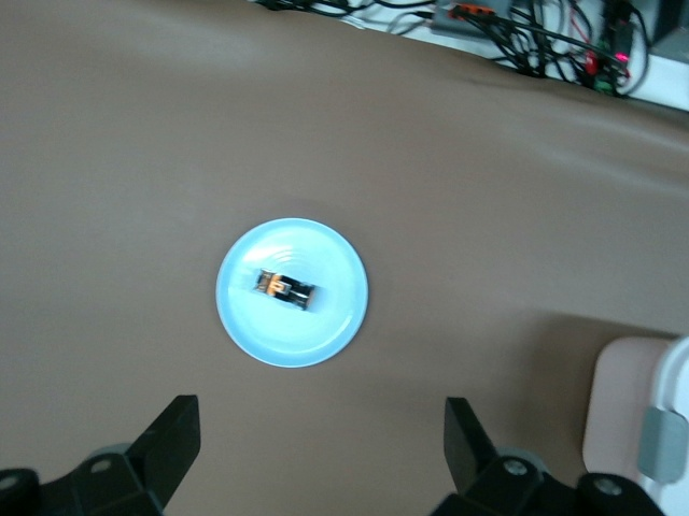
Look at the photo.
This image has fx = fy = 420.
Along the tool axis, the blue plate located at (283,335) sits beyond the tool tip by 0.362 m.
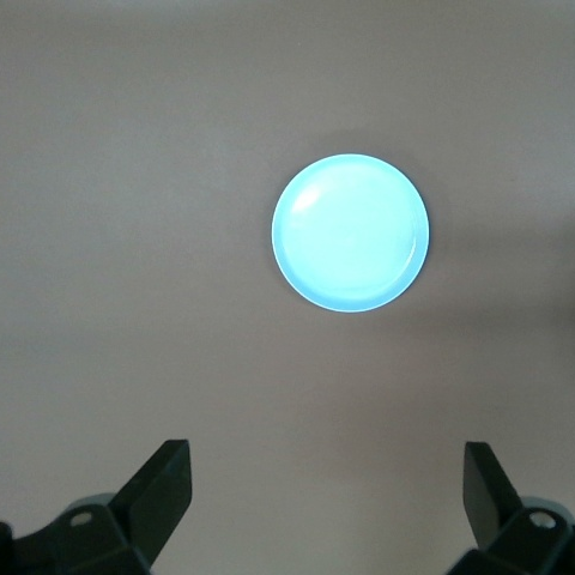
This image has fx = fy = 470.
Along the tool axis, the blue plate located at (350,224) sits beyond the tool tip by 0.406 m.
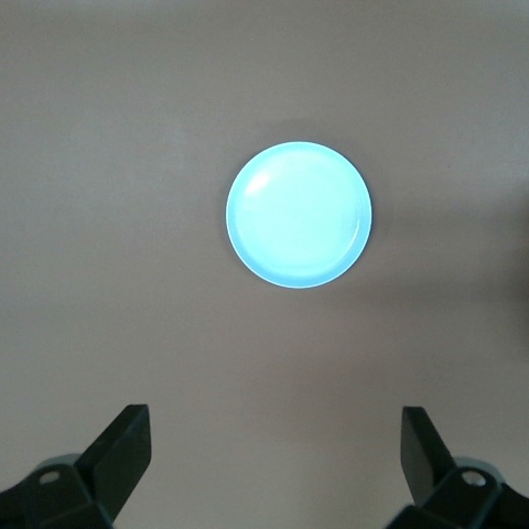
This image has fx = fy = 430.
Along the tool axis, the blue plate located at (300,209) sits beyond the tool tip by 0.403 m.
